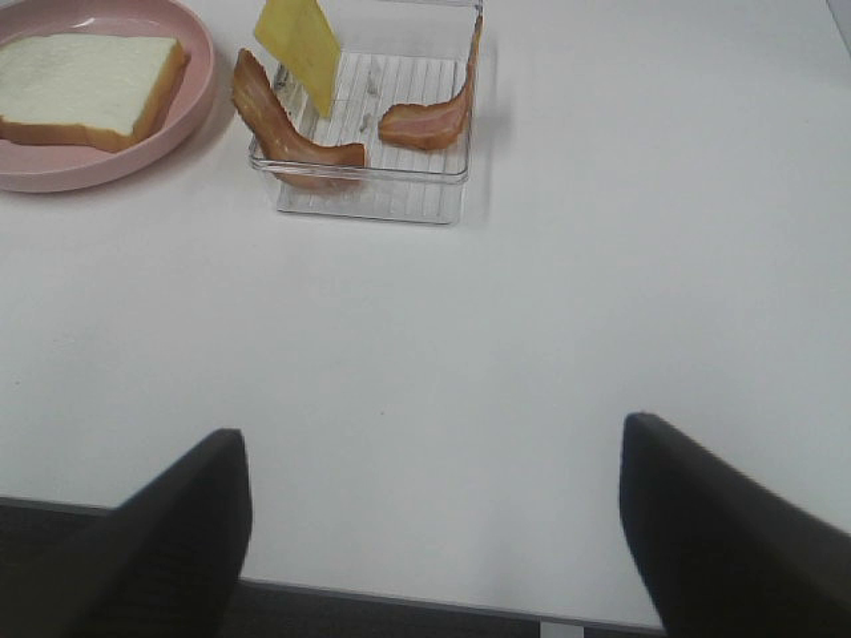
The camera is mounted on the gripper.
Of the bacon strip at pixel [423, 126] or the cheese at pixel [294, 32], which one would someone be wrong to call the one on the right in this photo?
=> The cheese.
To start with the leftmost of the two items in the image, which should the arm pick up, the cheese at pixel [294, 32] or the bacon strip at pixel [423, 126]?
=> The cheese.
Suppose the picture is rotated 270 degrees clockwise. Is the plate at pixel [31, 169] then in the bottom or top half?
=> Bottom.
